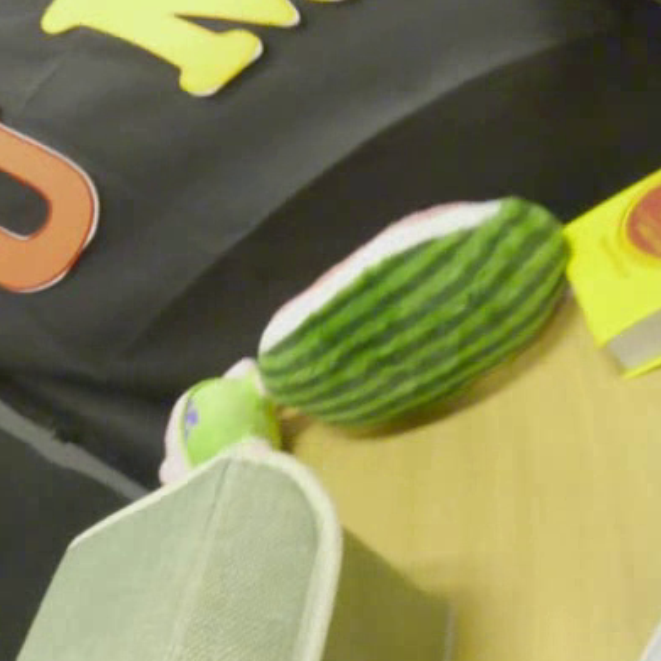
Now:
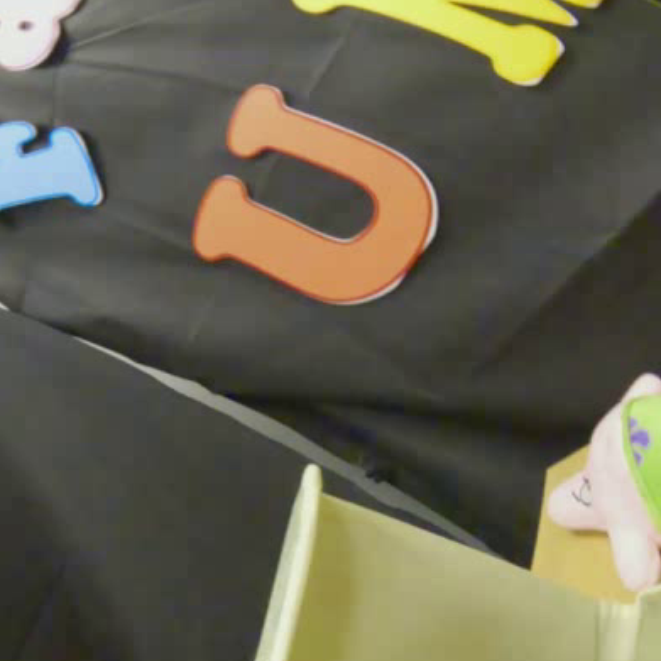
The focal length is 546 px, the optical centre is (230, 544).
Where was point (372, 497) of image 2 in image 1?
[47, 459]
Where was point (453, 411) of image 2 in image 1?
[108, 386]
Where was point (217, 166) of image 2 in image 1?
out of view
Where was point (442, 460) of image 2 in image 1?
[106, 428]
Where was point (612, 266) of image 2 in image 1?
[251, 259]
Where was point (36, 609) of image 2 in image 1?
out of view
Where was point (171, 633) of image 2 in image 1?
out of view
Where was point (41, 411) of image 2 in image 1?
out of view
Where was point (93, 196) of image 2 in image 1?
out of view
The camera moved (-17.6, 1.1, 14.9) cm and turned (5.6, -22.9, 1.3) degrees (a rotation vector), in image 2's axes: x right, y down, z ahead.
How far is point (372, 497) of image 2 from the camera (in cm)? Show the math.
In image 1: (47, 459)
Lens distortion: too large to triangulate
Depth by eye ≈ 89.9 cm
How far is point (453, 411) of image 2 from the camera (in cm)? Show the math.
In image 1: (108, 386)
Lens distortion: too large to triangulate
Depth by eye ≈ 70.3 cm
